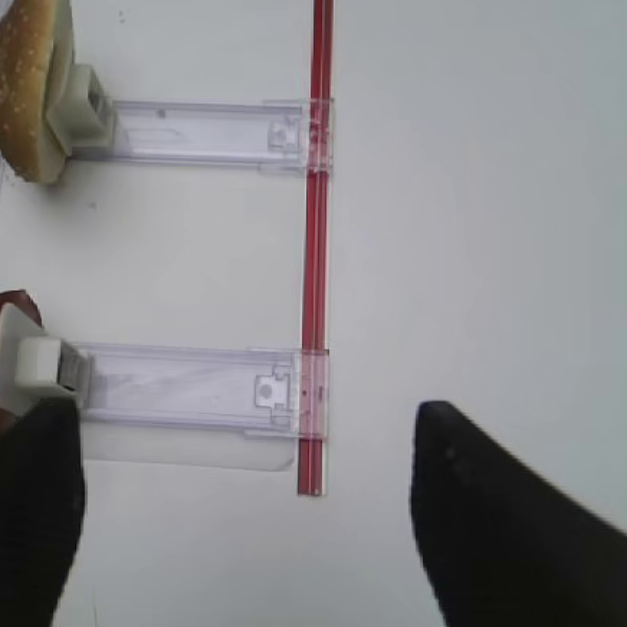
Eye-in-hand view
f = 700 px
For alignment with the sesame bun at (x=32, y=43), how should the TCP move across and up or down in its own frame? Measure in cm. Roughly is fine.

left 8 centimeters, up 5 centimeters

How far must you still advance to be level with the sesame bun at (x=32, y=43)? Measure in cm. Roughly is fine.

19 centimeters

